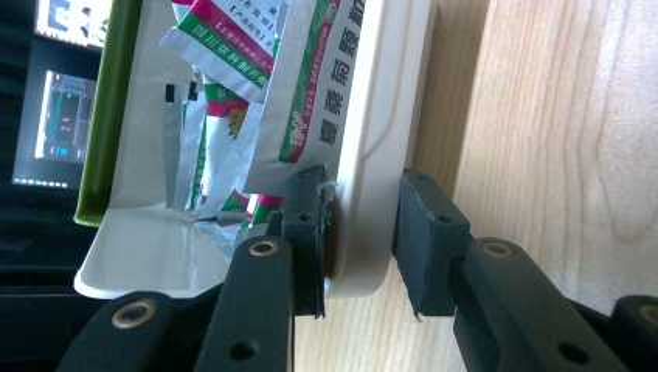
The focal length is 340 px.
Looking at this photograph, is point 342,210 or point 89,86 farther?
point 89,86

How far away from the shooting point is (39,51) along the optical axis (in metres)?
1.518

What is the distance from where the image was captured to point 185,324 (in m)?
0.063

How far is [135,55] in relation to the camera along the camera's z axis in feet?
0.607

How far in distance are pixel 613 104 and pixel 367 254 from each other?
2.97 inches

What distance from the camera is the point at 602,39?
0.297 ft

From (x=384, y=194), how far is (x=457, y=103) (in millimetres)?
61

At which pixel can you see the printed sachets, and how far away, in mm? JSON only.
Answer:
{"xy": [303, 93], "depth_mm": 103}

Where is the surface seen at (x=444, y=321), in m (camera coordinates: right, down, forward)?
(0.042, 0.050, 0.123)

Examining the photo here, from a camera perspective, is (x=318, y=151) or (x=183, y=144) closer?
(x=318, y=151)

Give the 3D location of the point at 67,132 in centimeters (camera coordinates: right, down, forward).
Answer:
(-124.2, -25.6, 158.6)

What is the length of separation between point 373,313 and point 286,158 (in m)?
0.094

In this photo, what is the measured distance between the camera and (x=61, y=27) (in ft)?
4.963

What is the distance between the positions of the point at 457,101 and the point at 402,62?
0.147 ft

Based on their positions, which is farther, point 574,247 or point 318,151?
point 318,151

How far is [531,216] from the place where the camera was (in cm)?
10.1

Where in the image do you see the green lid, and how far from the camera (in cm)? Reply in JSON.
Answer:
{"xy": [109, 99], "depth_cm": 17.6}

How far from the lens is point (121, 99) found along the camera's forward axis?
0.182 metres

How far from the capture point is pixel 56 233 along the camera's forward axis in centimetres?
167.4
